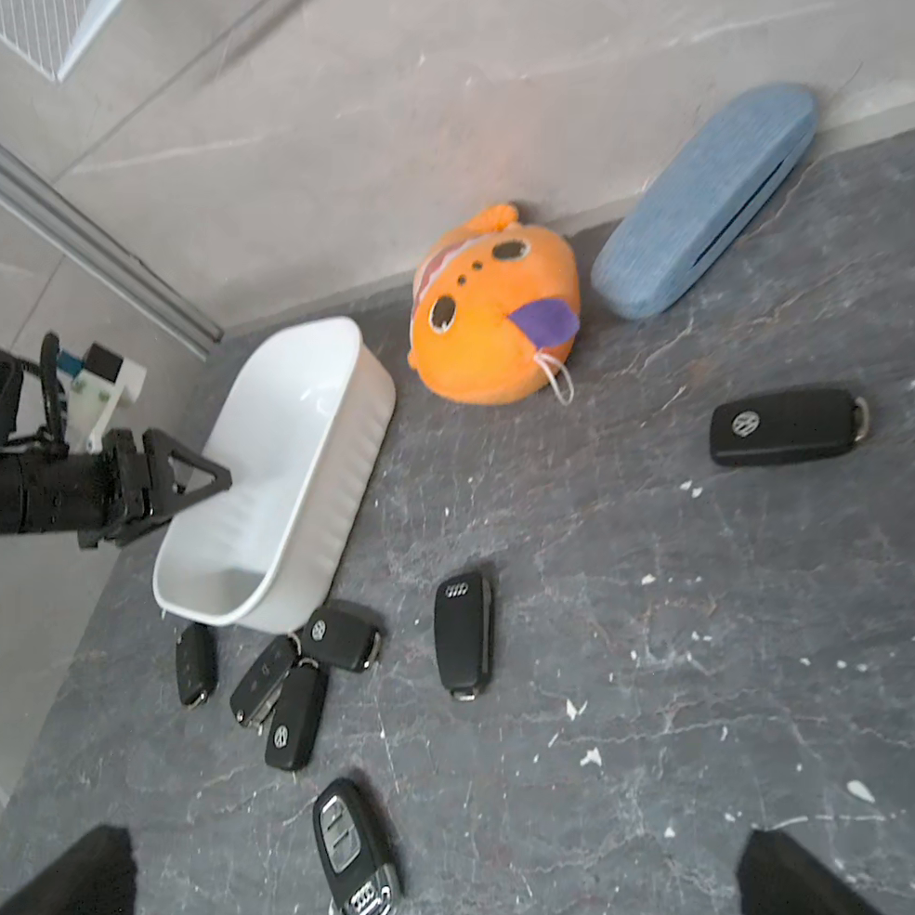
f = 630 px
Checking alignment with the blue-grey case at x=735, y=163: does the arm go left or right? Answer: Right for the blue-grey case at x=735, y=163.
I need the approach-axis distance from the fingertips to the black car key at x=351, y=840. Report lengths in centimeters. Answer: Estimated 17.3 cm.
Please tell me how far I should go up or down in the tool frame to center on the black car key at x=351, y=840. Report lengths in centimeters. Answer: Move the gripper 23.1 cm down.
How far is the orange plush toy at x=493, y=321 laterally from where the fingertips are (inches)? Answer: 1.0 in right.
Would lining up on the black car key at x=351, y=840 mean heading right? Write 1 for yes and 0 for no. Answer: 0
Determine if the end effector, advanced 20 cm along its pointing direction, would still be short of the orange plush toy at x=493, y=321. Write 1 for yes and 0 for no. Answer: 1
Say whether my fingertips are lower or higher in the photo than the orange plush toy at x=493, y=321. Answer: The fingertips are lower in the photo.
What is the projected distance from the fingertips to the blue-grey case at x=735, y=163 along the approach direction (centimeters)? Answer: 35.2 cm from the fingertips.
